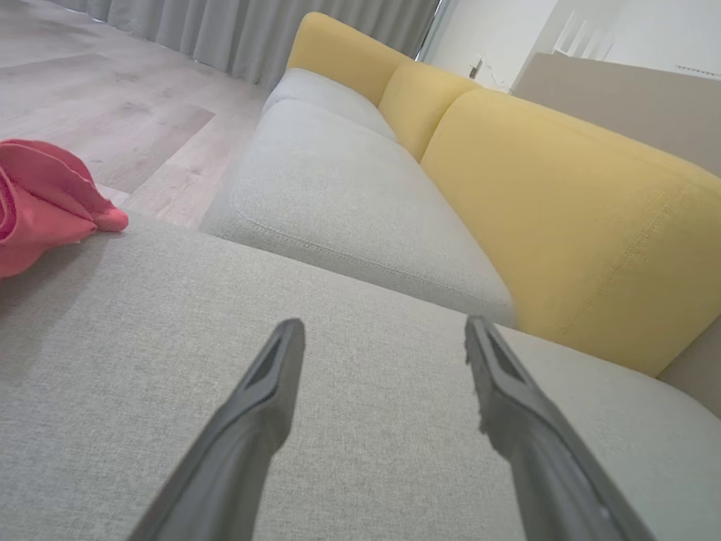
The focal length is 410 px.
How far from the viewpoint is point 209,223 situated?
0.639 metres

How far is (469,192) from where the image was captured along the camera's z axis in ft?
3.859

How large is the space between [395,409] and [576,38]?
6.435ft

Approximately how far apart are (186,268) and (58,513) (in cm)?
22.3

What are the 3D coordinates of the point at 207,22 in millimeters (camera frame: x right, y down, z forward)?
(-1186, -1937, 3293)

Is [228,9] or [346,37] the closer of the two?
[346,37]

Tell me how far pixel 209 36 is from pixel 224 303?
3.698m

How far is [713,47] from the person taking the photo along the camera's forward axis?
1.185 meters

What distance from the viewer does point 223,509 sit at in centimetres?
6.0

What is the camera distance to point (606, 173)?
0.725m

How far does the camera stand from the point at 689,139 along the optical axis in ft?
3.016

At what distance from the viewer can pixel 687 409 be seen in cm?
56.0

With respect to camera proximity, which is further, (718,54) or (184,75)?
(184,75)

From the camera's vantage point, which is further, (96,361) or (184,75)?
(184,75)

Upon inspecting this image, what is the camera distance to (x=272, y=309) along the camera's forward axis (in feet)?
1.176

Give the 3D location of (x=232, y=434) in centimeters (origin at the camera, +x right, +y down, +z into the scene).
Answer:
(-2.2, 2.9, 7.1)

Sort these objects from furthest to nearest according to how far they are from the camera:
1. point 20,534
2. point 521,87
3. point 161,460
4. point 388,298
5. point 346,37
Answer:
point 346,37
point 521,87
point 388,298
point 161,460
point 20,534

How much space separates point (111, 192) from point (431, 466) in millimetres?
1216

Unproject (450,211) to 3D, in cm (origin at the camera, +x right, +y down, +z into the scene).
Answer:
(23.3, -15.2, 105.1)

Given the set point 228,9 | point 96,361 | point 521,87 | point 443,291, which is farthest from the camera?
point 228,9

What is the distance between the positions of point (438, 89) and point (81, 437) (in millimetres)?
1781

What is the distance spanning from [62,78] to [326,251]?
1.851m

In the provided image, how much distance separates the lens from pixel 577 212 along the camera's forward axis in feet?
2.455
